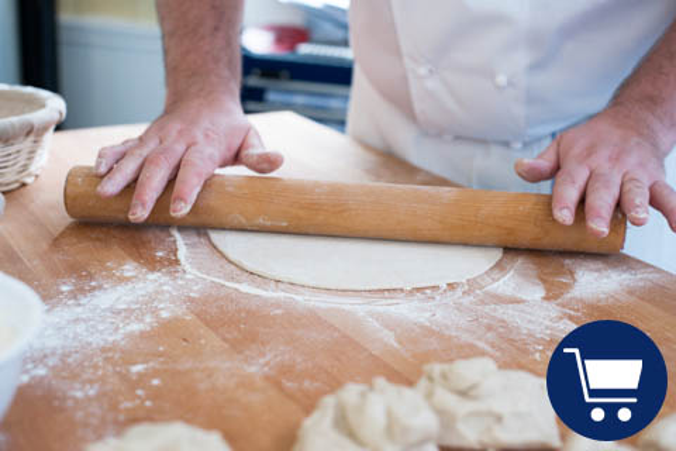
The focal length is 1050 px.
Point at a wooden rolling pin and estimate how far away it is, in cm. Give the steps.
Position in the image: (357, 213)
Endpoints: (65, 192), (623, 230)
Span in pixels = sqrt((623 - 65)^2 + (230 - 192)^2) = 559 px
Real span: about 49.0 cm
Distance = focal length * real span / span in pixels = 1050 * 49.0 / 559 = 92.0 cm
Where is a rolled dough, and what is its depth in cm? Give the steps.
Position in the image: (352, 261)
Endpoints: (211, 241), (490, 267)
Span in pixels = sqrt((490 - 211)^2 + (267 - 241)^2) = 280 px
Real span: about 24.0 cm
Distance = focal length * real span / span in pixels = 1050 * 24.0 / 280 = 90.0 cm
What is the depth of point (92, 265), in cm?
86.4
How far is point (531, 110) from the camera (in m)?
1.066
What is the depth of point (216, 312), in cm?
80.1
